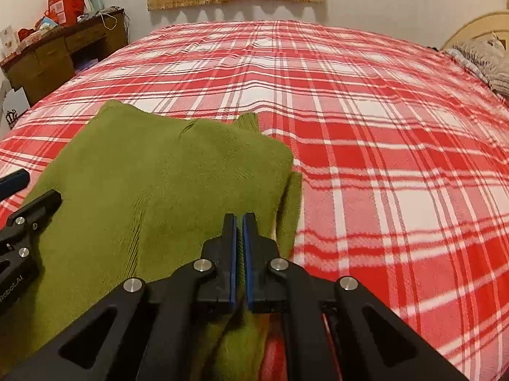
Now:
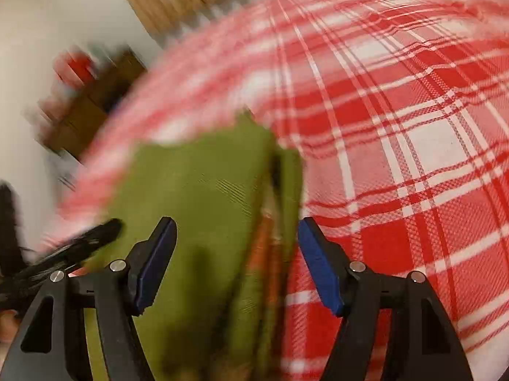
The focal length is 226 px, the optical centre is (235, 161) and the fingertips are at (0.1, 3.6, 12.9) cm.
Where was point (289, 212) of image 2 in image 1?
[288, 235]
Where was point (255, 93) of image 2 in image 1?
[254, 104]
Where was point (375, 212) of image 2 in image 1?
[363, 254]
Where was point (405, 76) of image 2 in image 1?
[400, 143]
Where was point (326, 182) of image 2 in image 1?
[319, 213]
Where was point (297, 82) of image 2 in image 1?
[298, 110]
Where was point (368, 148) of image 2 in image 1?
[361, 194]
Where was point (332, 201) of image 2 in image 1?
[323, 233]
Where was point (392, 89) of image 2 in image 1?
[387, 149]
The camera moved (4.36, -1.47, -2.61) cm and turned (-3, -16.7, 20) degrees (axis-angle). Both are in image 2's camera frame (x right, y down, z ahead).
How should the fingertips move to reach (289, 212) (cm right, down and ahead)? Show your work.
Match in image 1: (288, 235)
Lens distortion: small
With the camera's turn undone = (288, 235) rotated by (3, 16.7, -20) degrees = (386, 194)
Shift in x = 386 - 289 = 97 px
Pixels from centre = 386 - 235 = 151 px
Depth = (focal length * move right - pixels from centre * move ahead) / shift = (226 * 4.36 - 151 * (-2.61)) / 97 = (985.36 - (-394.11)) / 97 = 1379.47 / 97 = 14.2 cm
Right of the camera = (x - centre x) * depth / focal length = (289 - 235) * 14.2 / 226 = 3.4 cm
Down from the camera = (y - centre y) * depth / focal length = (212 - 161) * 14.2 / 226 = 3.2 cm
From the fingertips = (right, down, depth) - fingertips = (3.4, 3.2, 14.2) - (0.1, 3.6, 12.9) = (3.3, -0.4, 1.3) cm
Between the fingers? maybe
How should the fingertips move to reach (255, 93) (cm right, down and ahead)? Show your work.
Match in image 1: (254, 104)
Lens distortion: small
With the camera's turn undone = (254, 104) rotated by (3, 16.7, -20) degrees = (298, 73)
Shift in x = 298 - 255 = 43 px
Pixels from centre = 298 - 235 = 63 px
Depth = (focal length * move right - pixels from centre * move ahead) / shift = (226 * 4.36 - 63 * (-2.61)) / 43 = (985.36 - (-164.43)) / 43 = 1149.79 / 43 = 26.7 cm
Right of the camera ≈ 2.4 cm
Down from the camera ≈ -8.4 cm
From the fingertips = (right, down, depth) - fingertips = (2.4, -8.4, 26.7) - (0.1, 3.6, 12.9) = (2.3, -12.0, 13.8) cm
Between the fingers? no
